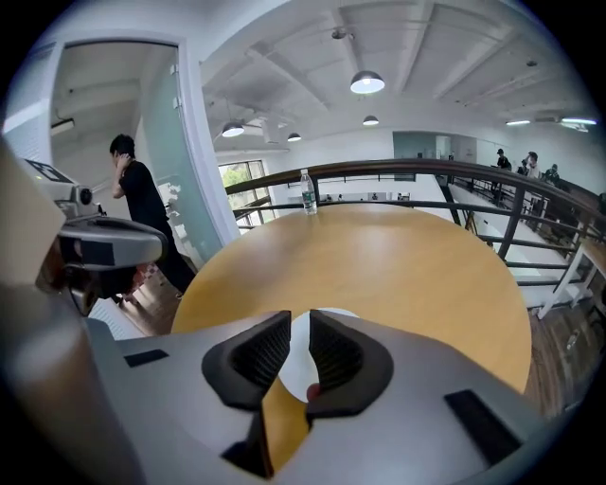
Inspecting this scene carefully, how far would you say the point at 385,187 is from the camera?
5299mm

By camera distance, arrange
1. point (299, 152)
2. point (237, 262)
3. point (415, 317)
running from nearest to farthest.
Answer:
1. point (415, 317)
2. point (237, 262)
3. point (299, 152)

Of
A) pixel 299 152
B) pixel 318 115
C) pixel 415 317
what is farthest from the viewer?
pixel 299 152

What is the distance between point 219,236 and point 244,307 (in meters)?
1.017

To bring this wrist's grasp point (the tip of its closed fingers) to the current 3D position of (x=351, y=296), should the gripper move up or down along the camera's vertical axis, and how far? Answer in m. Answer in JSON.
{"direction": "down", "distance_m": 0.062}

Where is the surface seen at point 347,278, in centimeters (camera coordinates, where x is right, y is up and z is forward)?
(10.6, -8.9, 30.8)

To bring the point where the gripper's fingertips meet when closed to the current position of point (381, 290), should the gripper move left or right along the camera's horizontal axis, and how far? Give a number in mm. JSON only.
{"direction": "right", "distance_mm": 169}

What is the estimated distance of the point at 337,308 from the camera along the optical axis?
0.246 metres

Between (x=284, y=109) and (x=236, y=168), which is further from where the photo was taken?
(x=236, y=168)

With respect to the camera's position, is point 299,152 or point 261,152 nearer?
point 261,152

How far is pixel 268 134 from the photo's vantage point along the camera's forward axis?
3.467m

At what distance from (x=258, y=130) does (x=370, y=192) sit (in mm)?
4932

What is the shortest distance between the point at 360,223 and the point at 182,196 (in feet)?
4.281

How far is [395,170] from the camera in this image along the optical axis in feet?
2.006

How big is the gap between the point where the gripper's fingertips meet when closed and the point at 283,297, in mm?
204

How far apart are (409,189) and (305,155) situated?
474.8 cm

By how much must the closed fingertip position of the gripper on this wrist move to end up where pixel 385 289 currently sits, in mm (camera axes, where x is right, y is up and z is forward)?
(180, -51, 150)

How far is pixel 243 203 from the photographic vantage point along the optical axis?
5565 millimetres

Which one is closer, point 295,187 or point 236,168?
point 236,168

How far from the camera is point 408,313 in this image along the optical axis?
19.9 cm

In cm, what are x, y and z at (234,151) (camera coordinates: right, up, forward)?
(-218.4, 286.8, 399.7)

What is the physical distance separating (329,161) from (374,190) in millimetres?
2368

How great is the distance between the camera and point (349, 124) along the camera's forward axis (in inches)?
185.89

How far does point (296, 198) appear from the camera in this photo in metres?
6.331

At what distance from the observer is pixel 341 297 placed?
0.265 metres

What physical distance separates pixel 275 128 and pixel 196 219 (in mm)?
4083

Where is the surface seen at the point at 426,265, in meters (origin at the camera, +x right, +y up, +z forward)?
(0.305, -0.066, 0.278)
